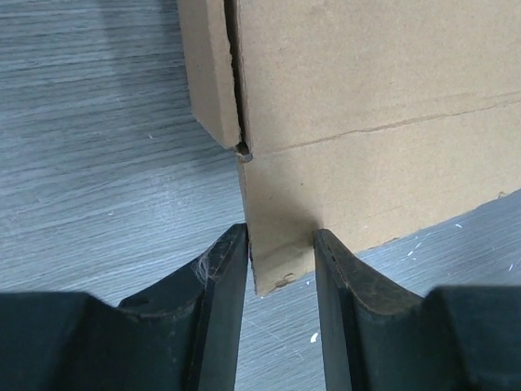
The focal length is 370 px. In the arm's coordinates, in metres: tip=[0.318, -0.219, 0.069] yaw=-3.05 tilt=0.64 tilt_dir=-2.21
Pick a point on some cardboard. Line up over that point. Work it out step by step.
Cardboard: at (409, 95)
Spot straight below the gripper: (277, 229)
Offset right in the image ≈ 0.053 m
Offset up in the image ≈ 0.051 m
Image right, in the arm's axes = (cos(yaw), sin(yaw)) = (cos(-3.05), sin(-3.05)) = (-0.996, -0.091)
Image up, in the arm's axes = (-sin(yaw), cos(yaw)) = (0.091, -0.996)
Move = offset right * image right + offset up * image up = 0.053 * (-0.996, -0.091) + 0.051 * (0.091, -0.996) = (-0.048, -0.056) m
Goal = tip + move = (0.318, -0.219) + (-0.048, -0.056) = (0.270, -0.275) m
Length of the move = sqrt((-0.048)^2 + (-0.056)^2) = 0.074 m
Lined up before the move (within 0.02 m)? 0.074 >= 0.02, so no
